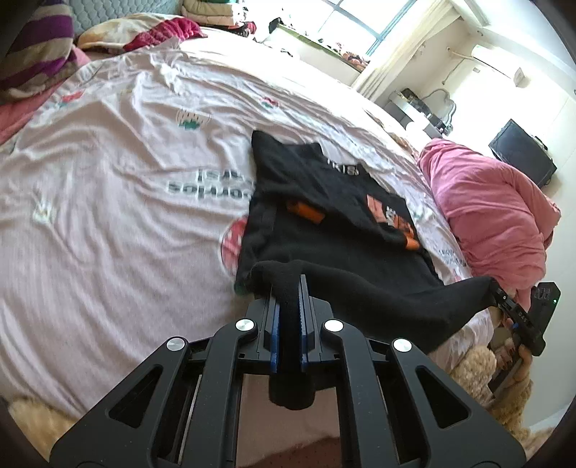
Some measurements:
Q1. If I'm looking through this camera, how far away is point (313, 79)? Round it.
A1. Approximately 104 centimeters.

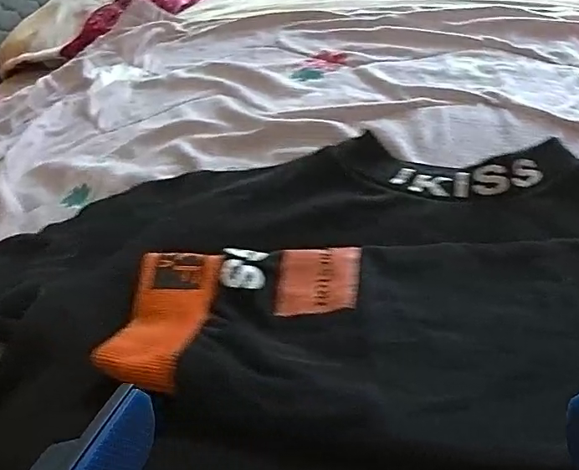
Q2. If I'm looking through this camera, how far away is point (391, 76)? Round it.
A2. Approximately 46 centimeters.

